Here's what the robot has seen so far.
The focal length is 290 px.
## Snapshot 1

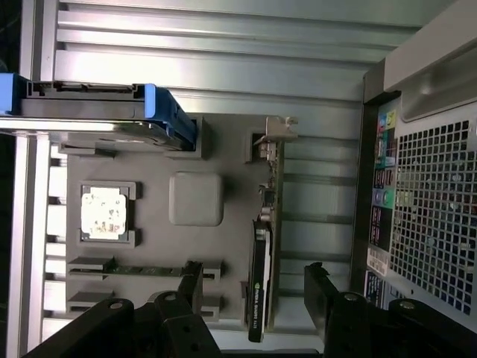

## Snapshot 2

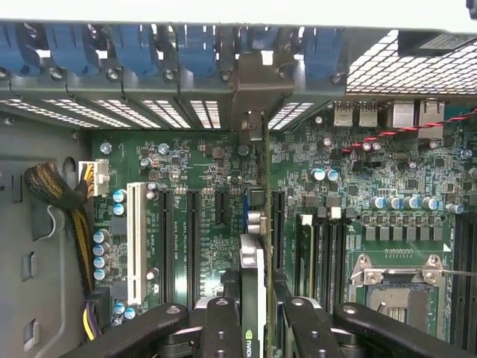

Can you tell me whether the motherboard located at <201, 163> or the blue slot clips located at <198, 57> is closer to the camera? The blue slot clips
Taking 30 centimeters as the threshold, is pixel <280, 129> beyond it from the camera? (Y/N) N
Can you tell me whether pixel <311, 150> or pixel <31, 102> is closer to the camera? Pixel <31, 102>
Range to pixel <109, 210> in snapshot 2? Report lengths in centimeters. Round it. 22 centimeters
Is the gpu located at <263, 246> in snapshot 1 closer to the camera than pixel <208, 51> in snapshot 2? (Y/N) N
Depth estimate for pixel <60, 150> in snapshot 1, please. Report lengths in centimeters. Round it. 26 centimeters
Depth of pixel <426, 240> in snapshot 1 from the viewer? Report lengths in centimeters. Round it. 20 centimeters
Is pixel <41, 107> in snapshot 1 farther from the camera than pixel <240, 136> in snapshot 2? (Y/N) N
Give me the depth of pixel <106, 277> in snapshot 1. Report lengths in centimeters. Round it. 28 centimeters
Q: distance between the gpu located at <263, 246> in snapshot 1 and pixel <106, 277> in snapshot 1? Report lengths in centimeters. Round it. 16 centimeters
